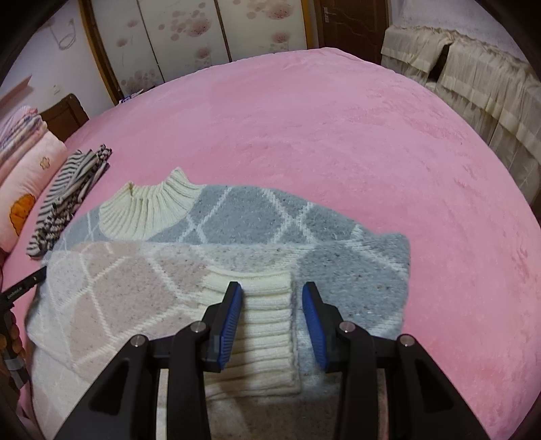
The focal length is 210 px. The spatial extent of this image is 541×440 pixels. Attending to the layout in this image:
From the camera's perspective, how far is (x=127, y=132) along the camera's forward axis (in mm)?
467

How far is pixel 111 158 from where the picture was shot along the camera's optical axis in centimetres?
36.9

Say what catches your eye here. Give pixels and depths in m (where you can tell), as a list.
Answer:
- flowered wardrobe [189,30]
- cream ribbed cuff [266,325]: 0.109 m

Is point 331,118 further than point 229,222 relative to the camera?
Yes

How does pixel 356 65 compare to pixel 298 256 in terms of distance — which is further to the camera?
pixel 356 65

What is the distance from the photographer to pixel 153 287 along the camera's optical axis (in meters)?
0.133

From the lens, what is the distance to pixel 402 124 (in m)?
0.227

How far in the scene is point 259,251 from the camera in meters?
0.140

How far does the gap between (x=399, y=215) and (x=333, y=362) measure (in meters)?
0.135

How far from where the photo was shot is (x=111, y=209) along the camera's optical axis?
0.215 m

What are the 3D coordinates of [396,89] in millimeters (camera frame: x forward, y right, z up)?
(305, 271, 311)

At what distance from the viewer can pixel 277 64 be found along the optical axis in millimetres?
601

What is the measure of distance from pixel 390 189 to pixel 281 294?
138 millimetres

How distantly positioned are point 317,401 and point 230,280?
0.305ft

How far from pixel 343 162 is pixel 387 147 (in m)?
0.068

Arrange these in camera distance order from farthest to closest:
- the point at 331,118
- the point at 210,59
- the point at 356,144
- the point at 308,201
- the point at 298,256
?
the point at 210,59 → the point at 331,118 → the point at 356,144 → the point at 308,201 → the point at 298,256

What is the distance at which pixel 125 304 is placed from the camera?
12.6 centimetres

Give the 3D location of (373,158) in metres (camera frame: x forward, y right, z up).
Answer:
(0.192, 0.109, 0.080)
